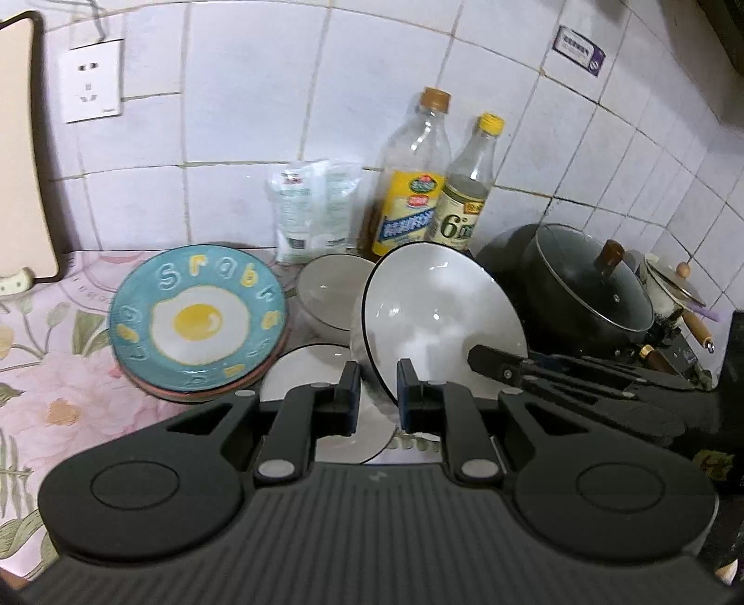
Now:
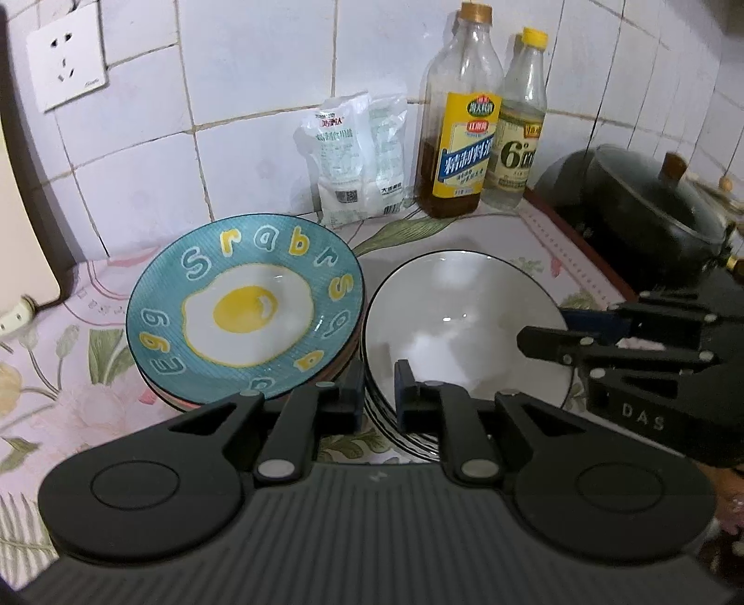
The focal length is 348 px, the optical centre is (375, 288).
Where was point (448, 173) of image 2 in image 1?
[385, 236]
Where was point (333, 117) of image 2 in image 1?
[295, 177]
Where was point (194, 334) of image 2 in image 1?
[157, 332]
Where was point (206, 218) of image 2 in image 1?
[184, 237]
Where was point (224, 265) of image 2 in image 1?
[189, 282]
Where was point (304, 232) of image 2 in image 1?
[255, 269]
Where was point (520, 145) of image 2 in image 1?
[458, 219]
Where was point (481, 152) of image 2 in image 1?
[419, 222]
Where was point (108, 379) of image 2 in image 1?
[86, 352]
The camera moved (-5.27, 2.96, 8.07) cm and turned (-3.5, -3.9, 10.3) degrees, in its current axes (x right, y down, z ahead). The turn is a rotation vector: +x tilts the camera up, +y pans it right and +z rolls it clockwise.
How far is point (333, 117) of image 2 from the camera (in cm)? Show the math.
Same point in image 1: (295, 177)
Lens distortion: too large to triangulate
Estimated depth ≈ 31.7 cm
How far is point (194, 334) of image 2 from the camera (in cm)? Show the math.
Same point in image 1: (157, 332)
Lens distortion: too large to triangulate
Estimated depth ≈ 25.3 cm
